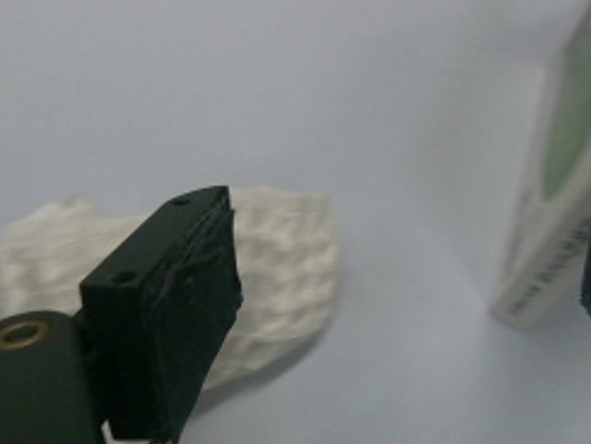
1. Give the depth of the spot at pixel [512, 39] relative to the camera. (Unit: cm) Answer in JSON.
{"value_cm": 31.0}
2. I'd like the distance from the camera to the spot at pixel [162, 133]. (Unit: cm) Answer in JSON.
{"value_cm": 25.2}
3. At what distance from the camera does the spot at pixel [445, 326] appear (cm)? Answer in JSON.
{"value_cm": 20.0}
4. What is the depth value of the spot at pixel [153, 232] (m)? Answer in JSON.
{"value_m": 0.089}
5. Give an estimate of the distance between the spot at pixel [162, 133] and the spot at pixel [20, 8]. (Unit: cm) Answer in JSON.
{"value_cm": 11.8}
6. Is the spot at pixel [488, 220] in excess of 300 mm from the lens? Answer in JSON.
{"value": false}
